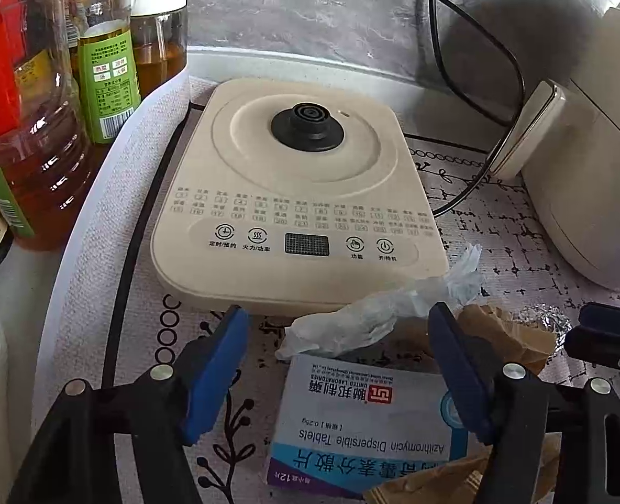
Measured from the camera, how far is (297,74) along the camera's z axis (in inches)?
10.87

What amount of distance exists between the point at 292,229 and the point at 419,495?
0.482 ft

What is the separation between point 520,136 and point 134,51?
0.321 m

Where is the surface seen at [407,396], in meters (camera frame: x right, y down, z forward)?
(0.042, 0.066, 0.130)

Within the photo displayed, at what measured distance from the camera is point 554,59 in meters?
0.244

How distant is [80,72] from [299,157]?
0.169 meters

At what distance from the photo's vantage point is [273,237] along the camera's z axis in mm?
172

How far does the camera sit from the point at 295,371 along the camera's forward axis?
0.135 metres

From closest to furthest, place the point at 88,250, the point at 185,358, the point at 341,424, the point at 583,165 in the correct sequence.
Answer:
the point at 185,358 → the point at 341,424 → the point at 88,250 → the point at 583,165

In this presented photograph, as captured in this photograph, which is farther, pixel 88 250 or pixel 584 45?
pixel 584 45

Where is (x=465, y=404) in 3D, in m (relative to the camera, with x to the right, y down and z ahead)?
(0.041, 0.042, 0.072)

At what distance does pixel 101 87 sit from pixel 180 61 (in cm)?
8.2

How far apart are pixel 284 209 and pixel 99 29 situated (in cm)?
17.3

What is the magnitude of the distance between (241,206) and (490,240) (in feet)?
0.661

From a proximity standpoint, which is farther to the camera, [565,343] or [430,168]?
[430,168]

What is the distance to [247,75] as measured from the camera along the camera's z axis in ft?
0.895

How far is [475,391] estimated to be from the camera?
0.070 metres

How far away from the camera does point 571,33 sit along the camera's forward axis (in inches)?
8.27

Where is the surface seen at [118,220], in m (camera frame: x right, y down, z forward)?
(-0.121, -0.017, 0.177)

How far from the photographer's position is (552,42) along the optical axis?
8.93 inches

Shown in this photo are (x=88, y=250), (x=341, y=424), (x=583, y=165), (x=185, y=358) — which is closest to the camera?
(x=185, y=358)

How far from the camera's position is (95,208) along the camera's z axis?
0.153 meters

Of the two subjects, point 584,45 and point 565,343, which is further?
point 584,45
